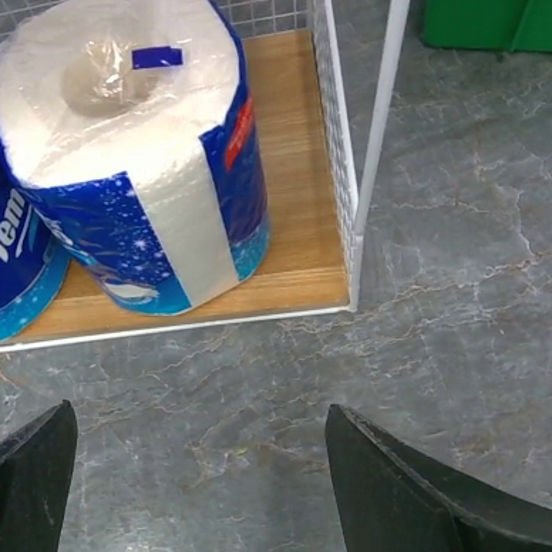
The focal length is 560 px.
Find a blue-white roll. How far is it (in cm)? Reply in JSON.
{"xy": [123, 107], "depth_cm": 20.2}
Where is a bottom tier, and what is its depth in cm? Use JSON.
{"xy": [300, 276], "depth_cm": 29.0}
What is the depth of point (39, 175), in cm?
19.9
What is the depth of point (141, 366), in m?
0.303
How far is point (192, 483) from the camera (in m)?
0.276
